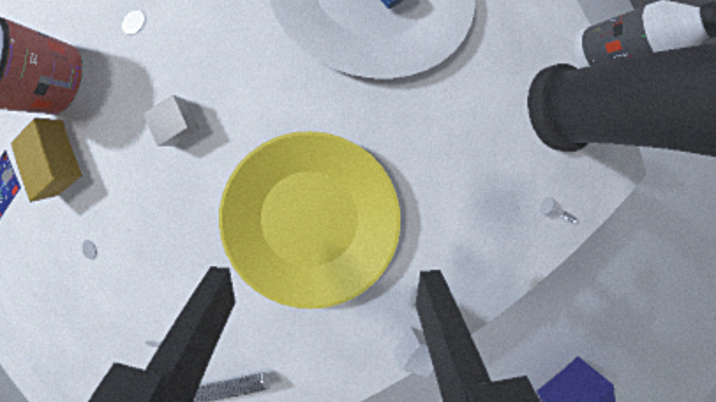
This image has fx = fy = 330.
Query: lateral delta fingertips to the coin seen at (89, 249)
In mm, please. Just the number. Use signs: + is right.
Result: -246
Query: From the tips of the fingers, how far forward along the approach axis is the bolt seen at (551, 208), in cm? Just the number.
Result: 12.9
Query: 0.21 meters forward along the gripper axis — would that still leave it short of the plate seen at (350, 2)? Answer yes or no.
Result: no
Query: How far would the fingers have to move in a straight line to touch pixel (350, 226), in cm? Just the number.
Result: 12.6
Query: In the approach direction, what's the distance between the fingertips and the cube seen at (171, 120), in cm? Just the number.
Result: 10.3
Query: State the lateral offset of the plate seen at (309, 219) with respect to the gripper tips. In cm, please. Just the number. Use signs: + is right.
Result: -2.0
